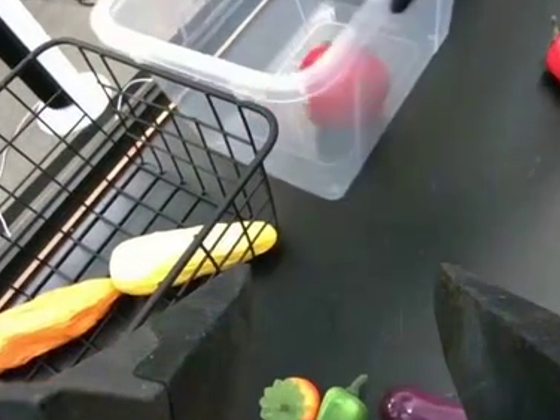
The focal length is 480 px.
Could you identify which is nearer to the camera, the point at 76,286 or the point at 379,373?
the point at 379,373

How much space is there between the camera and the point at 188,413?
7.0 centimetres

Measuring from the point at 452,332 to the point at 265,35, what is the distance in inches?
16.41

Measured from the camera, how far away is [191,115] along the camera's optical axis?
0.347 metres

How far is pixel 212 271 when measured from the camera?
0.355 m

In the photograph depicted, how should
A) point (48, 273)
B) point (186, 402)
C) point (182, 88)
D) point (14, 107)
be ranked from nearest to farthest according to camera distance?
point (186, 402)
point (182, 88)
point (48, 273)
point (14, 107)

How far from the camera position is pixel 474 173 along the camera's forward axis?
35.6cm

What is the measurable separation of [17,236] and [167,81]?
20.0 centimetres

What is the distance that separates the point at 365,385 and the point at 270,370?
0.209ft

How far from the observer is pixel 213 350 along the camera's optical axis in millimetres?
81

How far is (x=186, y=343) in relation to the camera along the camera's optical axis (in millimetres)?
70

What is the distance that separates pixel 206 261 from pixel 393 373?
0.476 ft

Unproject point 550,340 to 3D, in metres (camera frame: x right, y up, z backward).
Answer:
(0.039, -0.019, -0.068)

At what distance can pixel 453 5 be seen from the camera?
451 mm

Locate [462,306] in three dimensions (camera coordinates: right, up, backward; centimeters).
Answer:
(3.5, -1.9, -9.2)

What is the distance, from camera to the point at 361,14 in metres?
0.262

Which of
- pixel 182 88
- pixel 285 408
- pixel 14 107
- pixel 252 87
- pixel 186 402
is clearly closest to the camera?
pixel 186 402

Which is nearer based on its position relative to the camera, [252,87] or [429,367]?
[252,87]

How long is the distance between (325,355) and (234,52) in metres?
0.283

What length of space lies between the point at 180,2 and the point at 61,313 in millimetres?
252

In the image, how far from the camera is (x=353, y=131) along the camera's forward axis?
13.37 inches

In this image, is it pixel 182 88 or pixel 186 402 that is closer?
pixel 186 402

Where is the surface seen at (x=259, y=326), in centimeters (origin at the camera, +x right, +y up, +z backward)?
(-1.4, -8.2, -34.1)
